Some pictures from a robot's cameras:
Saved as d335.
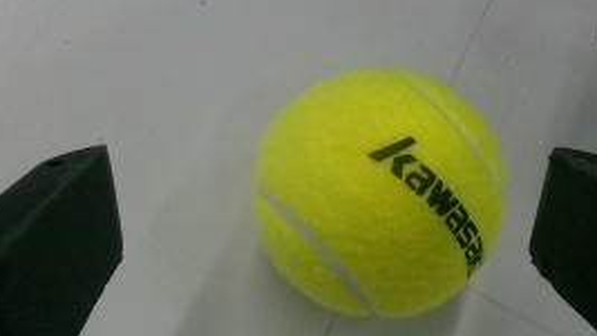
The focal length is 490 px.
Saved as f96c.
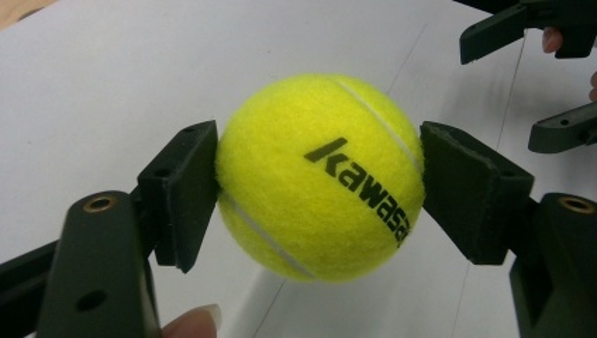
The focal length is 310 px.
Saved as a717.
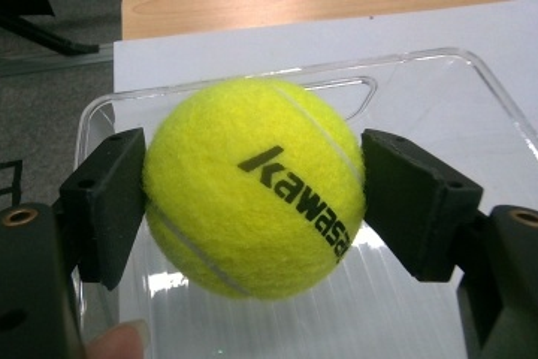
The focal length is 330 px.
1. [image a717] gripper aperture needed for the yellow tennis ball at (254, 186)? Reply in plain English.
In reality, the yellow tennis ball at (254, 186) is 53 millimetres wide.
